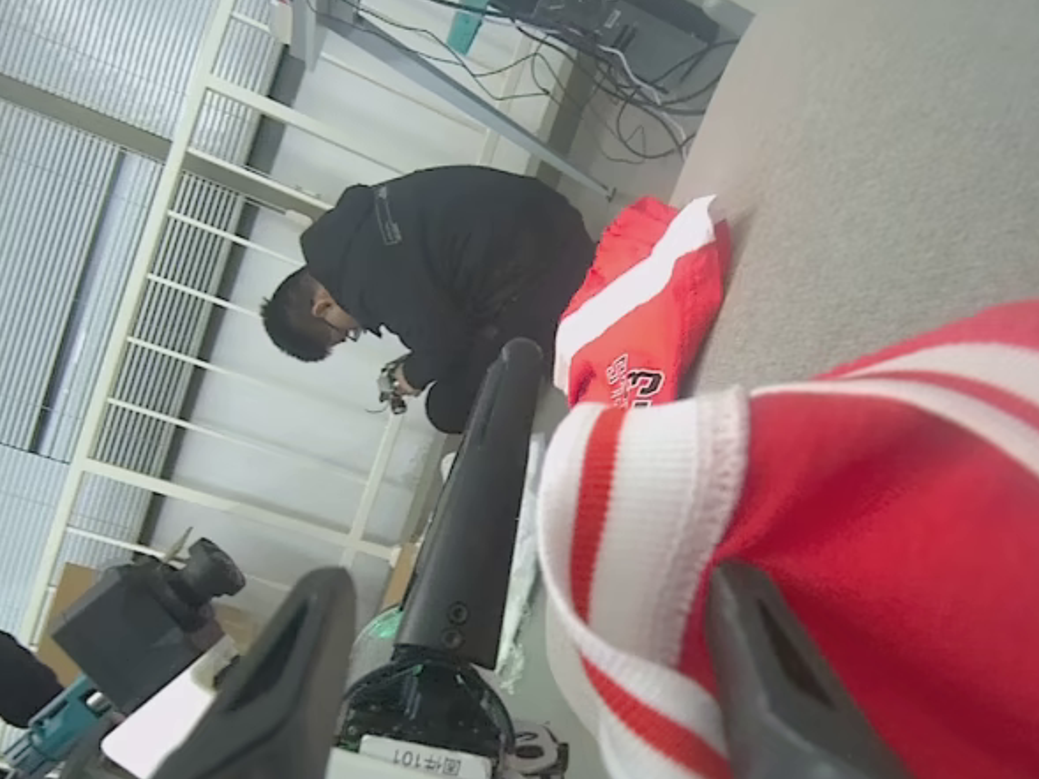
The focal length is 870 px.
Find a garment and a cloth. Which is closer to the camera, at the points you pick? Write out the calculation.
Garment: at (447, 252), depth ≈ 198.2 cm
Cloth: at (642, 309), depth ≈ 47.3 cm
Comparison: 47.3 < 198.2
Answer: cloth
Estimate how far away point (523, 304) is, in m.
2.033
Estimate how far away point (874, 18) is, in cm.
37.6
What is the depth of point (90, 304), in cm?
260.7
